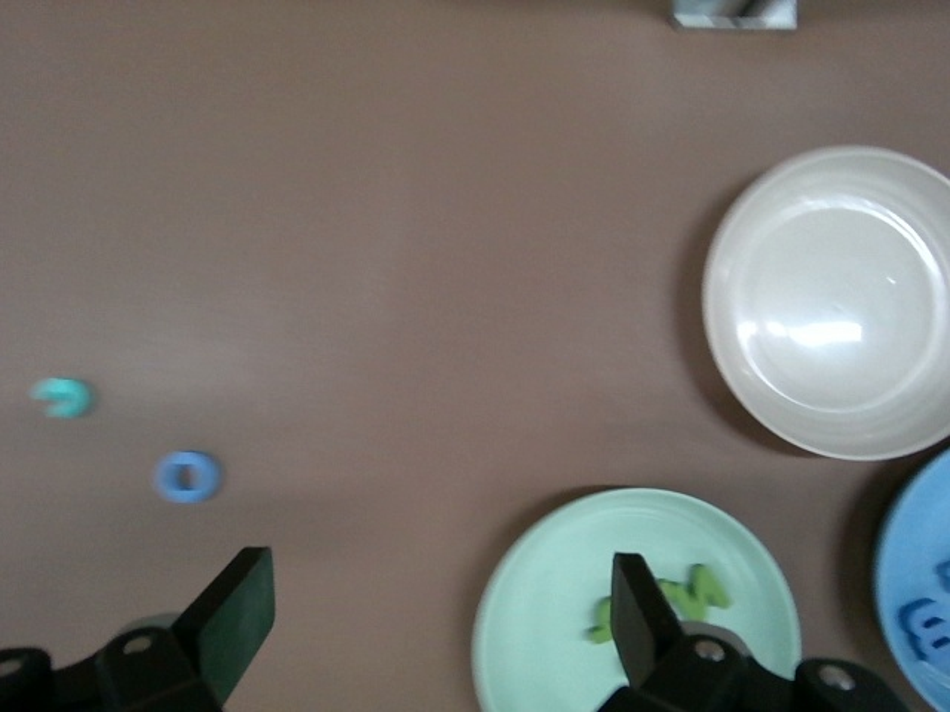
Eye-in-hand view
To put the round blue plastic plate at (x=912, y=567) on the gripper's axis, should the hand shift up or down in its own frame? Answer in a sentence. In gripper coordinates, pointing straight at the round blue plastic plate at (x=912, y=567) requires the gripper to move down.
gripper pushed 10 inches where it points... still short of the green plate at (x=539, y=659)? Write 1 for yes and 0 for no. 0
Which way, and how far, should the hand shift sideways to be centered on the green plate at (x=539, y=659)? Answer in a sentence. The arm's lateral step to align the jaws with the green plate at (x=539, y=659) is 1.9 inches to the right.
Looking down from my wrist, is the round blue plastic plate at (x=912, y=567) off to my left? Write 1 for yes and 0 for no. 0
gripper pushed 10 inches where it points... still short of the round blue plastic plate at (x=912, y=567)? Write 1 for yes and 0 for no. 0
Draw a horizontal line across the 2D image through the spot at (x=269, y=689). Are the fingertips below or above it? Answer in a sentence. In the 2D image, the fingertips are above the spot at (x=269, y=689).
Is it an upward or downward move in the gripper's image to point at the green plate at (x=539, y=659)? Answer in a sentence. From the wrist cam's viewpoint, getting the tool on the green plate at (x=539, y=659) means going down.
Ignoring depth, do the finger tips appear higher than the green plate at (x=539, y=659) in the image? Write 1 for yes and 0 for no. 1.
